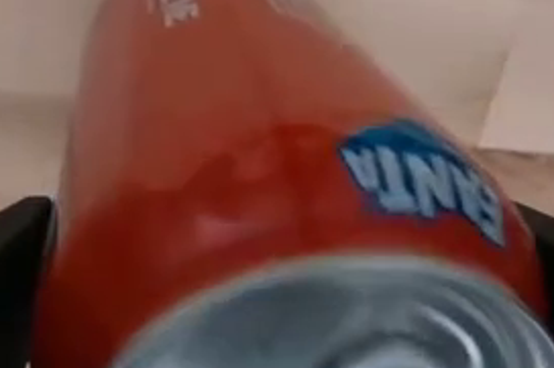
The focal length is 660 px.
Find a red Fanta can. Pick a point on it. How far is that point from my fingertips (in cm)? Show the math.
Where the fingertips would meet: pixel (269, 219), depth ~ 10.9 cm
Red Fanta can: pixel (269, 161), depth ~ 7.1 cm
Ahead = object depth - fingertip depth = 7.1 - 10.9 = -3.8 cm
Right of the fingertips ~ -0.4 cm
Down from the fingertips ~ -1.3 cm
Distance = sqrt(ahead**2 + right**2 + down**2) = sqrt((-3.8)**2 + (-0.4)**2 + (-1.3)**2) = 4.0 cm
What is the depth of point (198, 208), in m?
0.068
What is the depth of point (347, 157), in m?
0.071
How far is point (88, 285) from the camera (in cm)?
7.1
